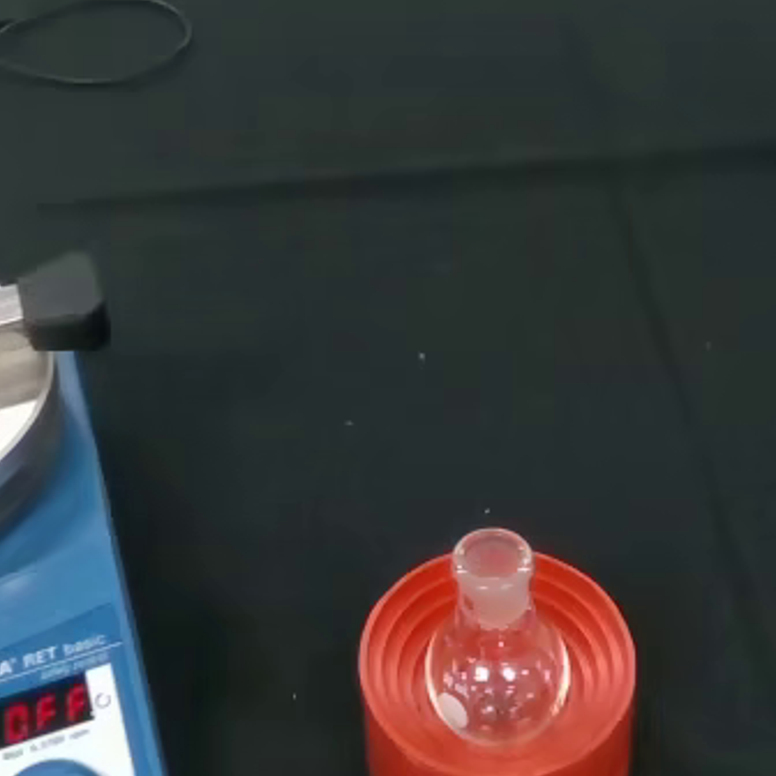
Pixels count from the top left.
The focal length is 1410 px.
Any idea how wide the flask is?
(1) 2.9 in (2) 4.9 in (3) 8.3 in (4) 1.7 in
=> (4) 1.7 in
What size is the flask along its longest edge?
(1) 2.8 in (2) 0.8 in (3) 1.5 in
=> (1) 2.8 in
